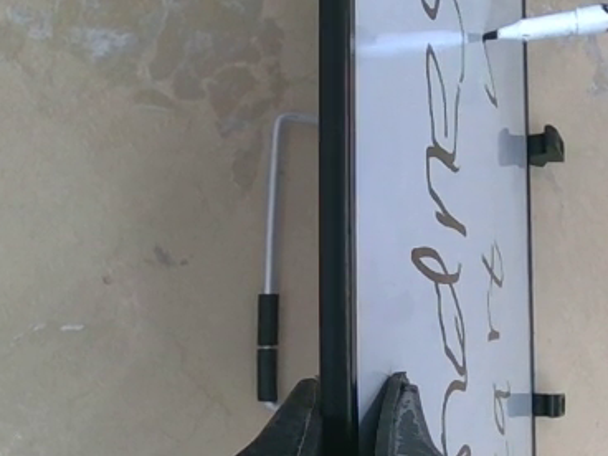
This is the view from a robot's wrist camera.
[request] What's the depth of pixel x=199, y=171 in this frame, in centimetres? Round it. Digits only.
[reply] 37
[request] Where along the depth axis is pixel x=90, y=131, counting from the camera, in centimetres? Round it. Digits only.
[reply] 36
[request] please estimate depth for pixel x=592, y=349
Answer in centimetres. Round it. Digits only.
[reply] 42
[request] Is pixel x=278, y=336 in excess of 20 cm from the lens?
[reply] Yes.
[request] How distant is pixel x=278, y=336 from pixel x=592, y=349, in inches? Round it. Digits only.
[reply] 8
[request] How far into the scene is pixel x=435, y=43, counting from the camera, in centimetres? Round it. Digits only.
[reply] 19
